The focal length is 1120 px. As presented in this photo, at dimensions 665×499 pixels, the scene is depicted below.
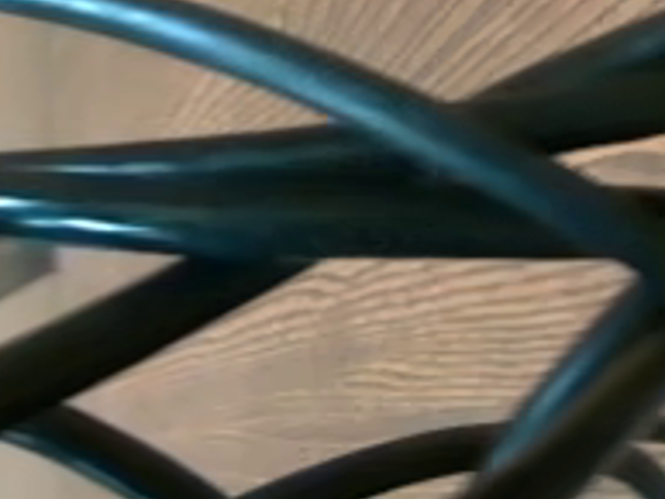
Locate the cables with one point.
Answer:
[366,201]

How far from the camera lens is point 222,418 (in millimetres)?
608

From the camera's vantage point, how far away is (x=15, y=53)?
0.975 metres

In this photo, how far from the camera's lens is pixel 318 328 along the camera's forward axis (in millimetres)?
499

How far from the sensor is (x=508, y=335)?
0.370 meters

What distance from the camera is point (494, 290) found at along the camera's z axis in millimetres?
376

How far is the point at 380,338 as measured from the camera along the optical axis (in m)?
0.447

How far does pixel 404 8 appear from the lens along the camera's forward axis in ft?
1.398

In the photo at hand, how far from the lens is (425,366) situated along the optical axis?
16.41 inches
